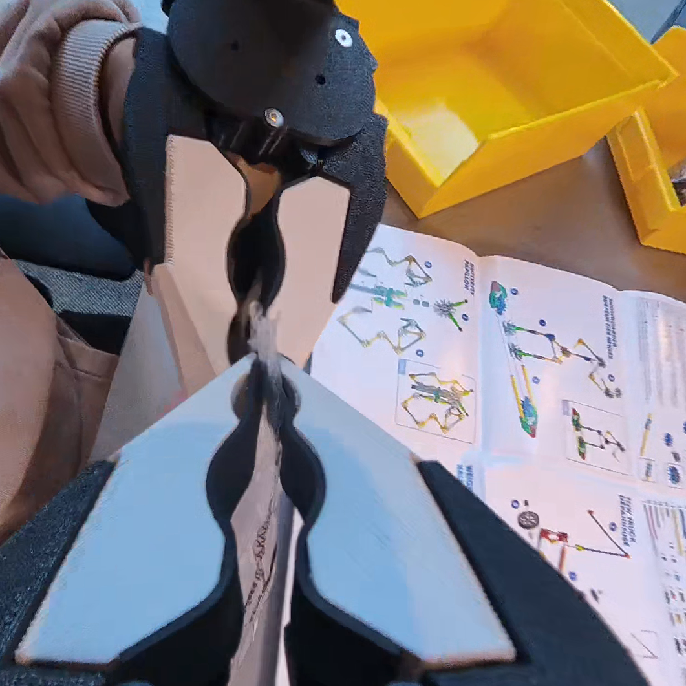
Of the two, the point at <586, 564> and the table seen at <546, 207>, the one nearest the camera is the point at <586, 564>.
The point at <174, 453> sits 0.092 meters from the camera.
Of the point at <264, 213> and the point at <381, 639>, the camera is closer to the point at <381, 639>.
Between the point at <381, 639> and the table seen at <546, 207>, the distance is 0.595 meters.
